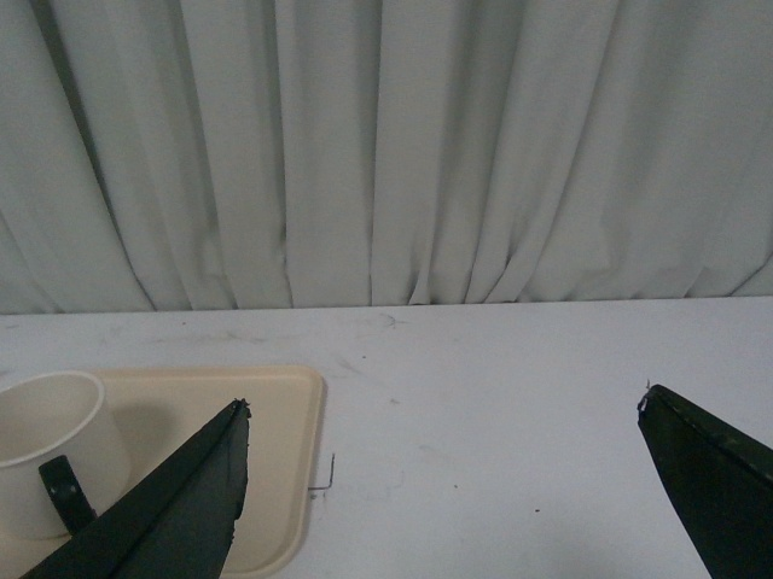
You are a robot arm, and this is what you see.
### Along the approach vector, what's the offset from the TCP to the mug at pixel (54, 415)? (in cm) A rough figure will do.
Roughly 21 cm.

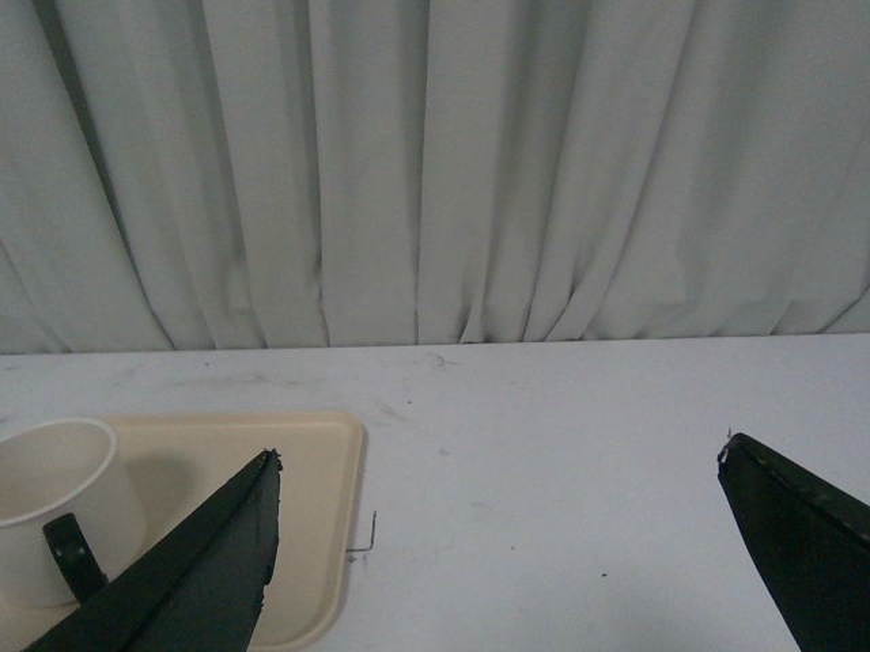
### Along the approach vector, what's the offset from the TCP to the mug at pixel (74, 523)? (in cm) A rough figure will do.
Roughly 14 cm.

